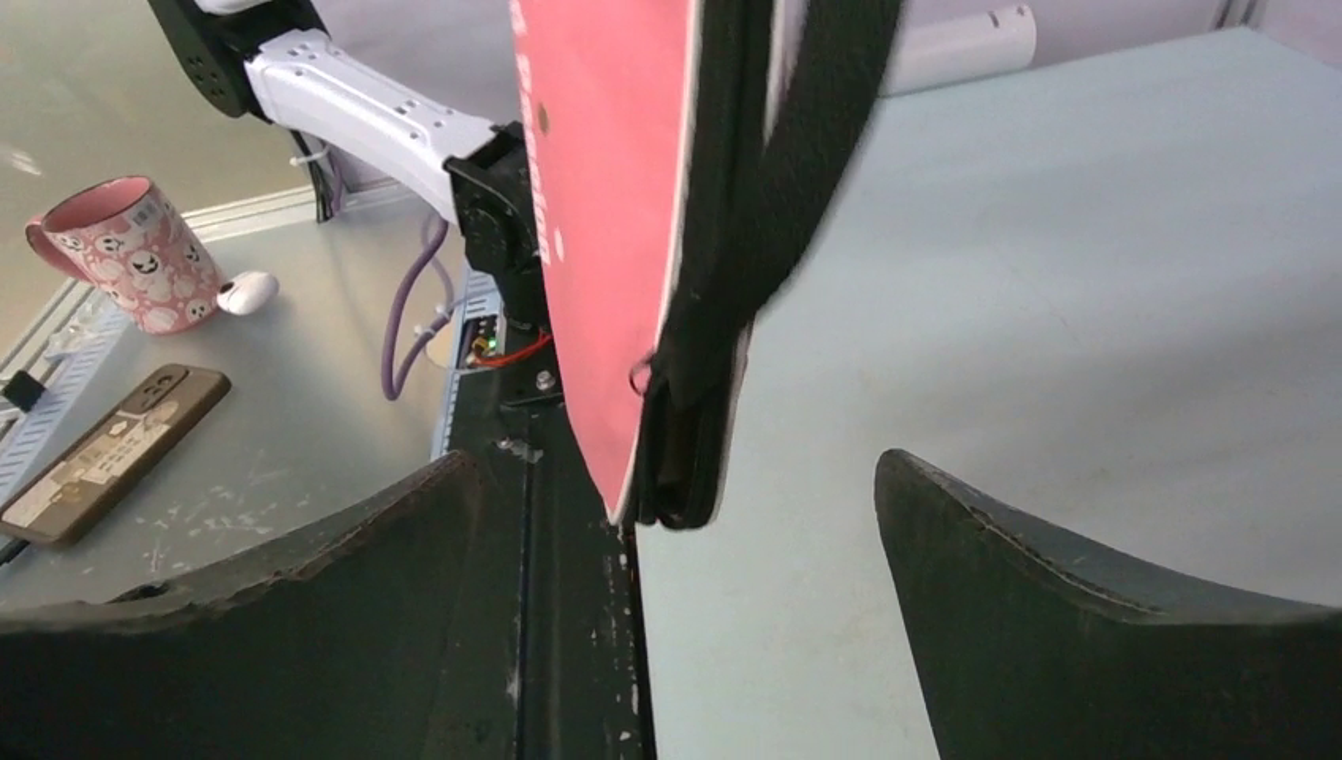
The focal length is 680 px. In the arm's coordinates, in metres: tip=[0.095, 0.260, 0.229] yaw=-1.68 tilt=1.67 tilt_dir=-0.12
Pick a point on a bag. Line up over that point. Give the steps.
Bag: pixel (682, 205)
Where the gripper would land: below the picture
Gap right in the picture: about 0.009 m
Gap up in the picture: about 0.050 m
Picture right, in the arm's axes = (cos(yaw), sin(yaw)) = (cos(-1.68), sin(-1.68)) = (-0.109, -0.994)
Picture up, in the arm's axes = (-sin(yaw), cos(yaw)) = (0.994, -0.109)
Move = gap right * picture right + gap up * picture up = 0.009 * (-0.109, -0.994) + 0.050 * (0.994, -0.109) = (0.049, -0.014) m
New position = tip + move = (0.095, 0.260) + (0.049, -0.014) = (0.144, 0.246) m
Distance to move = sqrt(0.049^2 + (-0.014)^2) = 0.051 m
Already lined up (within 0.02 m)? 0.051 >= 0.02, so no
